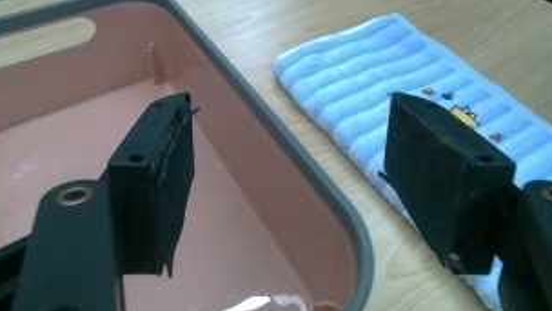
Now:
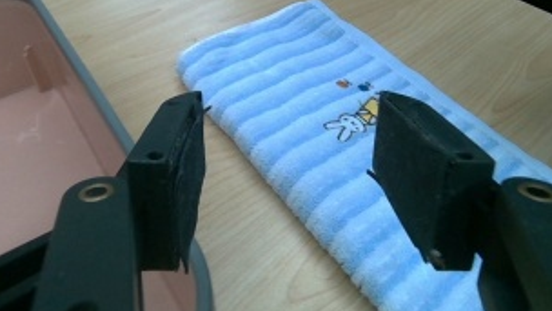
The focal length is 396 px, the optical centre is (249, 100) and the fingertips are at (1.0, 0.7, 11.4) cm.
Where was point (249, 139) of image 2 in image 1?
[348, 135]
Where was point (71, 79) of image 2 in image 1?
[201, 72]
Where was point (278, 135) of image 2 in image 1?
[374, 133]
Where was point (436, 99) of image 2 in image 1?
[518, 111]
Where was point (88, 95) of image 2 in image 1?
[230, 85]
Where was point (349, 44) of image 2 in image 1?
[431, 56]
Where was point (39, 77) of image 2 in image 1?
[156, 71]
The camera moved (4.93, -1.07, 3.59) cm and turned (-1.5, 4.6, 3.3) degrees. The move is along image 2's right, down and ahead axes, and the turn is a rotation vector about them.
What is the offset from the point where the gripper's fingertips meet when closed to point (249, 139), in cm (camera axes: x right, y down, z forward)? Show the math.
Match in image 1: (348, 135)
Lens distortion: small
Without the rotation = (348, 135) rotated by (1.5, -4.6, -3.3) degrees = (316, 119)
Shift in x = 316 − 249 = 67 px
Pixels from centre = 316 − 249 = 67 px
Depth = (focal length × move right − pixels from centre × move ahead) / shift = (396 × 4.93 − 67 × 3.59) / 67 = (1952.28 − 240.53) / 67 = 1711.75 / 67 = 25.5 cm
Right of the camera = (x − centre x) × depth / focal length = (249 − 249) × 25.5 / 396 = 0.0 cm
Down from the camera = (y − centre y) × depth / focal length = (139 − 100) × 25.5 / 396 = 2.5 cm
From the fingertips = (right, down, depth) − fingertips = (0.0, 2.5, 25.5) − (1.0, 0.7, 11.4) = (-1.0, 1.8, 14.1) cm
If I closed now, would that point be between the fingertips? no
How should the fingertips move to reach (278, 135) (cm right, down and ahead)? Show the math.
Match in image 1: (374, 133)
Lens distortion: small
Without the rotation = (374, 133) rotated by (1.5, -4.6, -3.3) degrees = (341, 116)
Shift in x = 341 − 278 = 63 px
Pixels from centre = 341 − 249 = 92 px
Depth = (focal length × move right − pixels from centre × move ahead) / shift = (396 × 4.93 − 92 × 3.59) / 63 = (1952.28 − 330.28) / 63 = 1622 / 63 = 25.7 cm
Right of the camera = (x − centre x) × depth / focal length = (278 − 249) × 25.7 / 396 = 1.9 cm
Down from the camera = (y − centre y) × depth / focal length = (135 − 100) × 25.7 / 396 = 2.3 cm
From the fingertips = (right, down, depth) − fingertips = (1.9, 2.3, 25.7) − (1.0, 0.7, 11.4) = (0.9, 1.6, 14.3) cm
If I closed now, would that point be between the fingertips? no
